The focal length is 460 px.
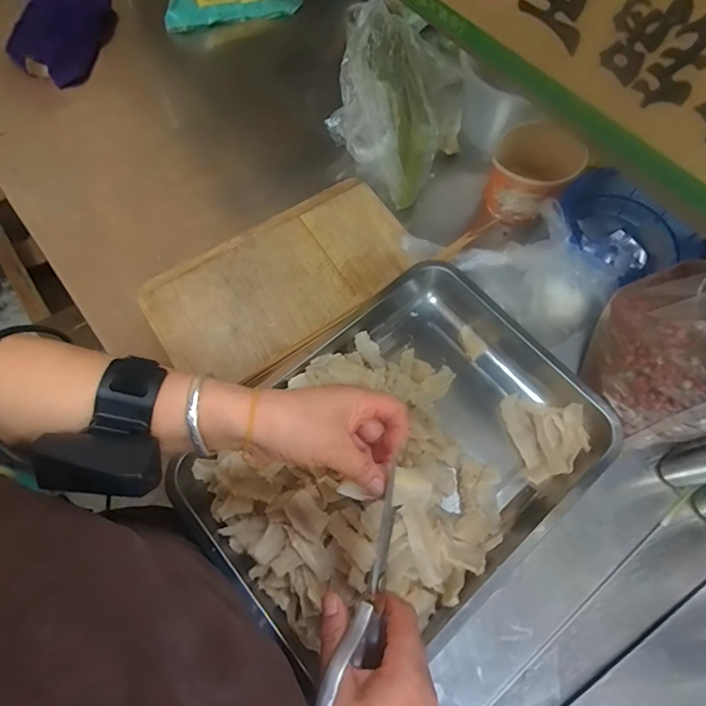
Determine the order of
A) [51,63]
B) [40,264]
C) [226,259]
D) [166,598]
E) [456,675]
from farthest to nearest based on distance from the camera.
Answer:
[40,264] → [51,63] → [226,259] → [456,675] → [166,598]

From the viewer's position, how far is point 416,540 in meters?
0.424

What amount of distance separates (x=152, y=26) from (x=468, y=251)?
1.124 metres

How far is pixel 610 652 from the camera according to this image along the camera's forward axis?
1.542 feet

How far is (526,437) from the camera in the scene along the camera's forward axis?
1.654ft

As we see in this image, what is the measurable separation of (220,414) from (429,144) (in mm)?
515

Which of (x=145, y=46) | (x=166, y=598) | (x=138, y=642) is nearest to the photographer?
(x=138, y=642)

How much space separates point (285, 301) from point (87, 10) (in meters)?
0.669

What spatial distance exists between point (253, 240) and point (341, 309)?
6.05 inches

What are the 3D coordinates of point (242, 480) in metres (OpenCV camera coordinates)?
(-0.107, 0.124, 0.450)

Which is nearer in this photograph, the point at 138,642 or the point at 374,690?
the point at 138,642

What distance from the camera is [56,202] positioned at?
2.199 feet

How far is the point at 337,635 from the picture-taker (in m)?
0.309

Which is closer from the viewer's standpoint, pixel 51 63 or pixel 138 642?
pixel 138 642

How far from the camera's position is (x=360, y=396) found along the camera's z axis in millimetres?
341

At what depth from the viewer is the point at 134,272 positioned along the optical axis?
63.2 centimetres

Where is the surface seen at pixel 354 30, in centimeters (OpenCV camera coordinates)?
(0.2, -49.6, 71.3)

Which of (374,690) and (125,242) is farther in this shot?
(125,242)

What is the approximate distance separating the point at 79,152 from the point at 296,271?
408 mm

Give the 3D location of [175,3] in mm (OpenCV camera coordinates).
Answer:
(-296, -582, 774)

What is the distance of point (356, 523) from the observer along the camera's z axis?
16.66 inches

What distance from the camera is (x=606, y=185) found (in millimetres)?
620

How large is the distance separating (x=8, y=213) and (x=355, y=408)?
57.54 inches
